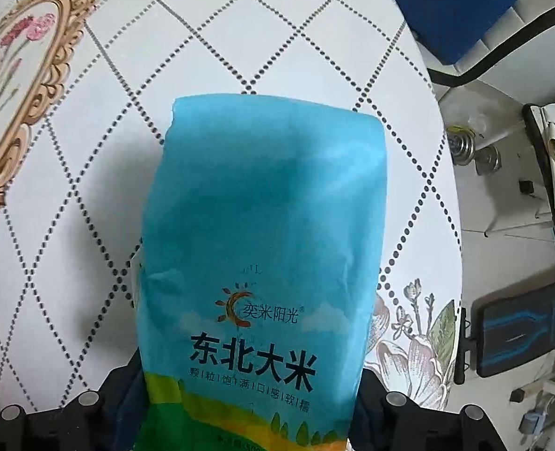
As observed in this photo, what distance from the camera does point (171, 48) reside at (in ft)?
0.42

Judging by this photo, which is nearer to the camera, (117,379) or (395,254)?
(117,379)

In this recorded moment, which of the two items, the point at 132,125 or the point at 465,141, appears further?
the point at 465,141

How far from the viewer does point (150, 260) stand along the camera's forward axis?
0.08m

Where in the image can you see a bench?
[533,323]

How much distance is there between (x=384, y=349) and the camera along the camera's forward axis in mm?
116

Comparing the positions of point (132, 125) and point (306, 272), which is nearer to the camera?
point (306, 272)

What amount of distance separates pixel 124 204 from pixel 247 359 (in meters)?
0.08

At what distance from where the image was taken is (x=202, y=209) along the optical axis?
0.08 m

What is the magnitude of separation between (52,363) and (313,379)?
4.88 inches

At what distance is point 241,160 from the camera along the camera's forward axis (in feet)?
0.27

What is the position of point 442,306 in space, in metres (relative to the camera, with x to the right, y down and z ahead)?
(0.082, 0.036, 0.122)

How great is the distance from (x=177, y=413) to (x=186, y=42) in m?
0.17

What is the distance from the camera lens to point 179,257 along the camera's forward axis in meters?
0.08

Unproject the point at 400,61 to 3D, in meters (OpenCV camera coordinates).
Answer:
(0.075, -0.099, 0.142)

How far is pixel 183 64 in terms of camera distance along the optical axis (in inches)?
4.97

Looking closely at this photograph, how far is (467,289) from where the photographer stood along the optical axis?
902 mm

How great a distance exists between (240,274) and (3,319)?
0.461 feet
